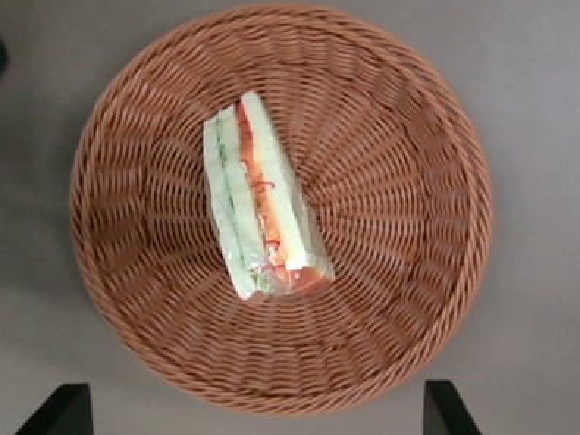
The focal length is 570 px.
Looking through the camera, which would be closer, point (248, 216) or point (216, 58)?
point (248, 216)

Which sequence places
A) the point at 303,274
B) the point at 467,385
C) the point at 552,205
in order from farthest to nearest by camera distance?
the point at 467,385
the point at 552,205
the point at 303,274

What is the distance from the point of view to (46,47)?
0.445m

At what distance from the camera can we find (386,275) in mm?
441

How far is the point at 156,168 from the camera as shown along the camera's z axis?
44.2cm

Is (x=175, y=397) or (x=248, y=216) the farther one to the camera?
(x=175, y=397)

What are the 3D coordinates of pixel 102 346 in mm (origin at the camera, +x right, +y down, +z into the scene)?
(-157, 108, 493)

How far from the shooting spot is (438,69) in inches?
16.50

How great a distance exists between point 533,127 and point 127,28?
318 millimetres

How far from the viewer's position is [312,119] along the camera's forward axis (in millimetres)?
422

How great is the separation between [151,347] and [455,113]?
27.6 cm

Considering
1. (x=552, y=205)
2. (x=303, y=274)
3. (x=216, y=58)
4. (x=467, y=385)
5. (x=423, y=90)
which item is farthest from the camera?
(x=467, y=385)

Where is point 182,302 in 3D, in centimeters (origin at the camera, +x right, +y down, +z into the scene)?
(-8.4, 6.7, 46.1)

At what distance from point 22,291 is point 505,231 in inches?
15.67

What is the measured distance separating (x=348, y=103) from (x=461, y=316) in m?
0.174

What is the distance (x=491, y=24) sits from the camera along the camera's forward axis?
40.8 cm

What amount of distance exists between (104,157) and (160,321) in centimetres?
12.9

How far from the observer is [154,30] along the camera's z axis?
434 millimetres

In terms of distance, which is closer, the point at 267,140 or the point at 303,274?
the point at 303,274

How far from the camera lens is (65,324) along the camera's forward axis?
49.2 centimetres

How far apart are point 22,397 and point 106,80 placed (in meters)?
0.283

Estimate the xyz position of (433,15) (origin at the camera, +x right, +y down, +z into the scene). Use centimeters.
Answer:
(10.7, -15.0, 41.1)

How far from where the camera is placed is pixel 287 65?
41.5 centimetres
